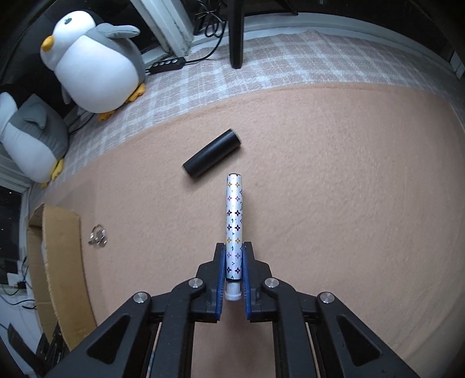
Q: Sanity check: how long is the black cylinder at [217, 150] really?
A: approximately 5.0 cm
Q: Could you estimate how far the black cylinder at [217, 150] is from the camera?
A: approximately 14.0 cm
